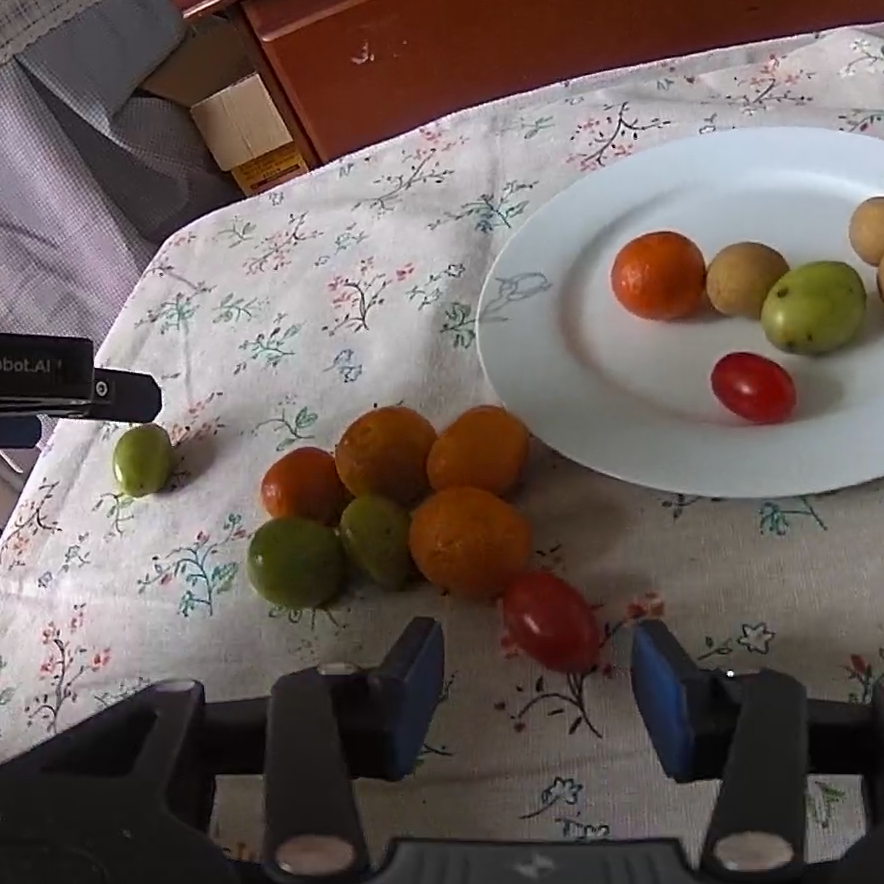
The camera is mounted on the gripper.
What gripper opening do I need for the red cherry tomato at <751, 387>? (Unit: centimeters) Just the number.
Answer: 2
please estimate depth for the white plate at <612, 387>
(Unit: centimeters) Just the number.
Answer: 24
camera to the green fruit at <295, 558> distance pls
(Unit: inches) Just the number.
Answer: 9
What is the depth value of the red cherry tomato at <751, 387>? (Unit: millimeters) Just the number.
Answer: 209
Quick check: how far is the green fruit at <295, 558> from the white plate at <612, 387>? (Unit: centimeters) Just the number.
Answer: 11
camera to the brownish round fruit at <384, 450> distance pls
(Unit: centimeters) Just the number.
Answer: 23
